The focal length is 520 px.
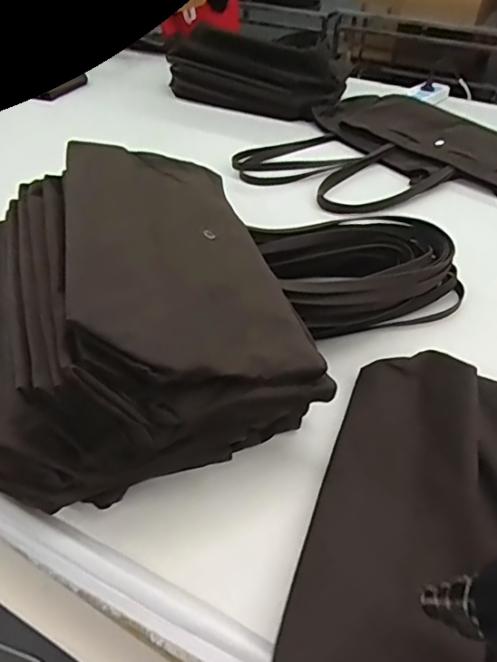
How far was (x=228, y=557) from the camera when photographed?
426 millimetres

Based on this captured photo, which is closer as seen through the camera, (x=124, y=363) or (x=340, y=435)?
(x=124, y=363)

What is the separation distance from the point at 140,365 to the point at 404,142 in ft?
2.715

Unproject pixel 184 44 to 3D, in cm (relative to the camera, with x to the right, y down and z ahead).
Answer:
(-14.5, -64.8, 117.1)

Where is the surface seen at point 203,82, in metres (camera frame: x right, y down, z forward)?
(-0.103, -0.569, 1.183)

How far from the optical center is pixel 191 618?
39.1 cm

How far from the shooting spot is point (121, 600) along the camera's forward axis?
402 mm

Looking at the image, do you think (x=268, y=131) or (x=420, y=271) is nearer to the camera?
(x=420, y=271)

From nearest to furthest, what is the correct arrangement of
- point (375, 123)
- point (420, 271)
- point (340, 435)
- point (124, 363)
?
1. point (124, 363)
2. point (340, 435)
3. point (420, 271)
4. point (375, 123)

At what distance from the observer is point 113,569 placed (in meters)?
0.416

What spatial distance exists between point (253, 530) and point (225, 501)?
0.042m

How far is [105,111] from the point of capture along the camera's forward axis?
3.890 feet

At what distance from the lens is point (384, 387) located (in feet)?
1.780

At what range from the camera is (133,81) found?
4.212ft

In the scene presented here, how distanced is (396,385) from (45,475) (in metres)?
0.346

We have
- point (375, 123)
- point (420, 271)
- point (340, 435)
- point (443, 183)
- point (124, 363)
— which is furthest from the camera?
point (375, 123)

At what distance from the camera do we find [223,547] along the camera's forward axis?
1.424 feet

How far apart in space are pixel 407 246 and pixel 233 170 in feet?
1.329

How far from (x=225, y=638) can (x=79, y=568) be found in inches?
5.11

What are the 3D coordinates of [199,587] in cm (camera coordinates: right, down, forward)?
(-3.8, 20.3, 40.9)

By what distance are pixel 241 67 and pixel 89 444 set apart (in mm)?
991

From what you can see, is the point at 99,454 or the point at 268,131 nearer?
the point at 99,454

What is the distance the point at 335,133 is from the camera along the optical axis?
3.507 ft
